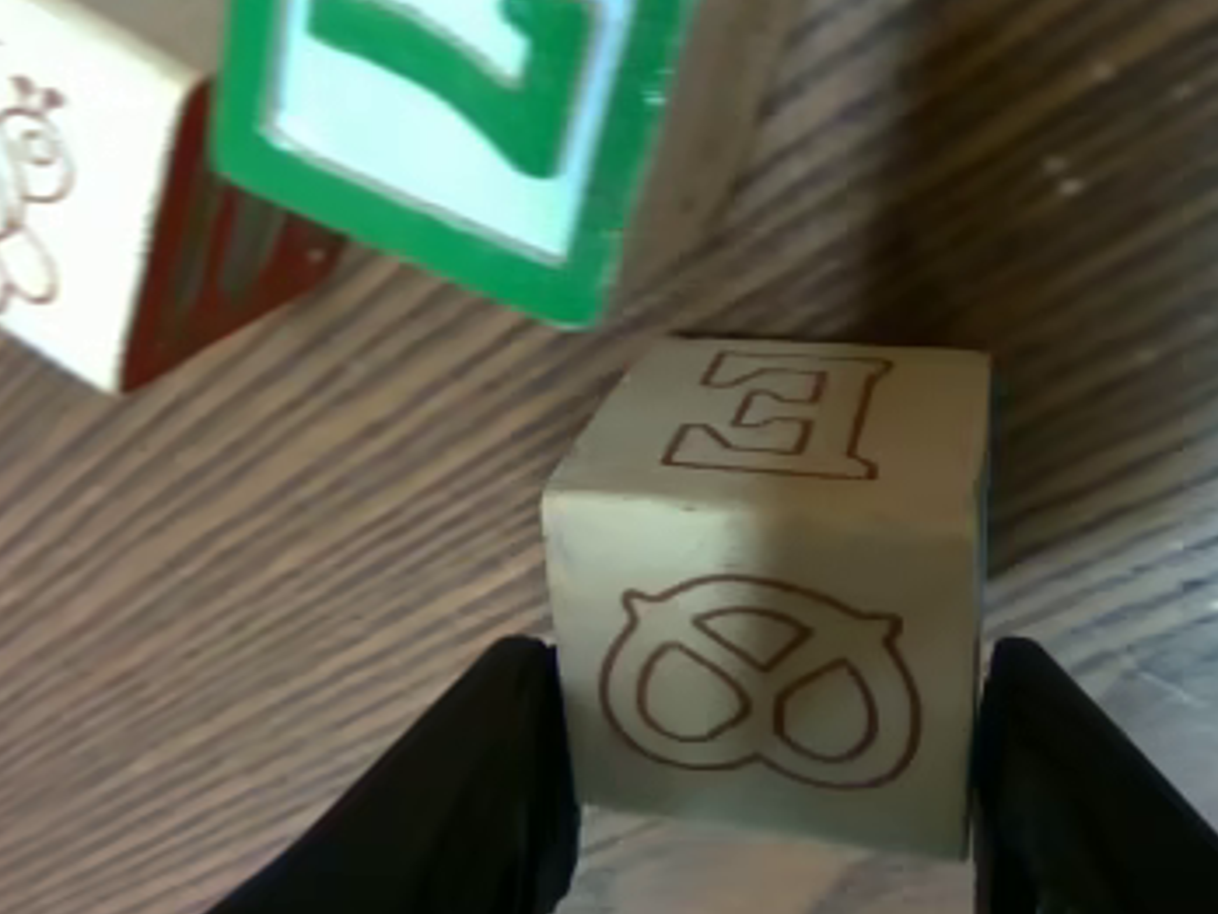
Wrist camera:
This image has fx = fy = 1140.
How far away does the lettered block near <761, 509> sit from the point where this was shot? Give it in inches. Just the number.
=> 3.2
Measured side to side, is the lettered block near <761, 509> larger than 0.7 inches?
=> Yes
